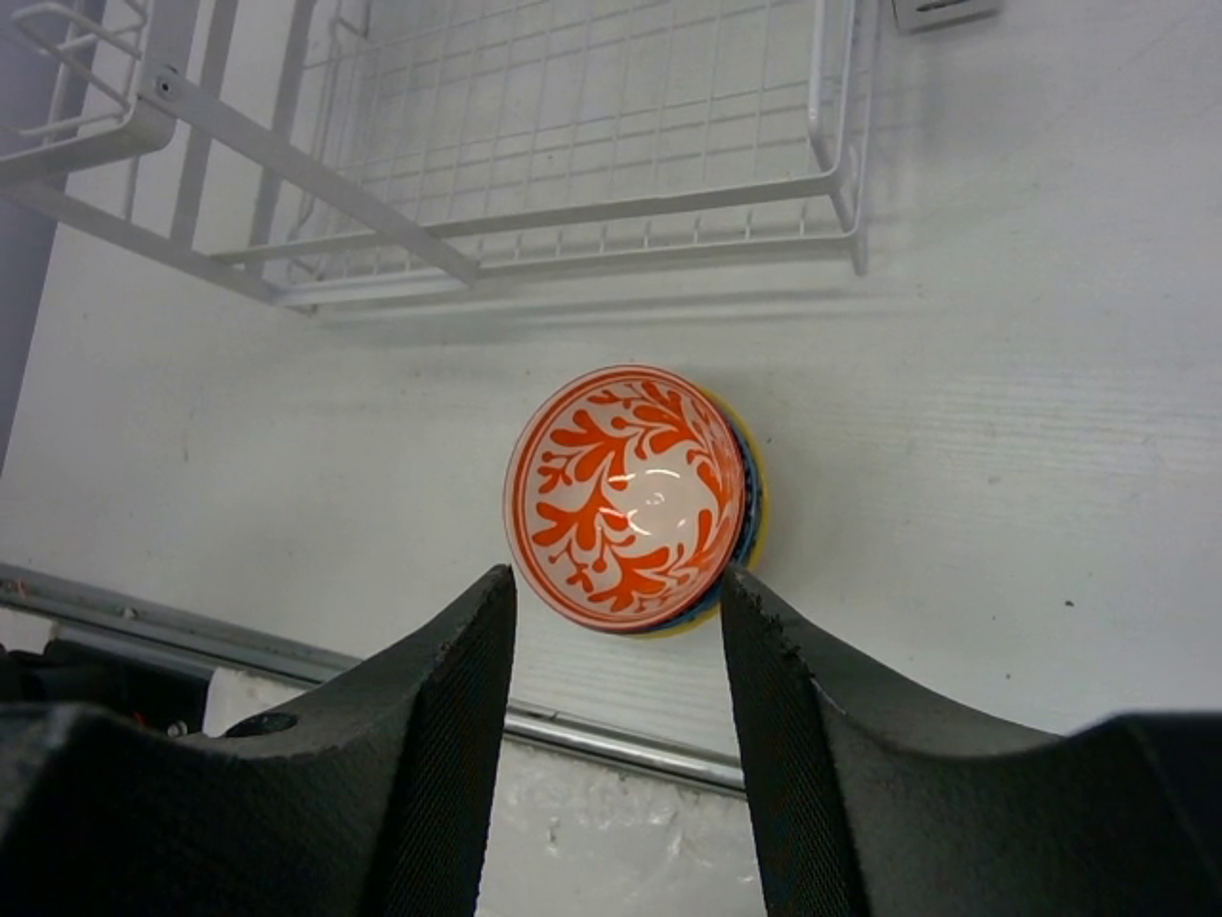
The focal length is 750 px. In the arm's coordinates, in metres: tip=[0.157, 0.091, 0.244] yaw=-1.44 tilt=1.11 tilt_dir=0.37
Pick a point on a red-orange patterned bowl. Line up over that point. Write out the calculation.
Red-orange patterned bowl: at (625, 482)
Going straight down, the gripper lands at: (842, 584)
Error right in the picture ≈ -0.093 m
Error up in the picture ≈ 0.051 m
Picture right, in the arm's axes = (cos(yaw), sin(yaw)) = (cos(-1.44), sin(-1.44)) = (0.130, -0.991)
Picture up, in the arm's axes = (-sin(yaw), cos(yaw)) = (0.991, 0.130)
Move = error right × picture right + error up × picture up = -0.093 × (0.130, -0.991) + 0.051 × (0.991, 0.130) = (0.038, 0.099) m
Target = tip + move = (0.157, 0.091) + (0.038, 0.099) = (0.195, 0.190) m
Length of the move = √(0.038² + 0.099²) = 0.106 m
Lined up to begin with (within 0.02 m)? 0.106 ≥ 0.02, so no
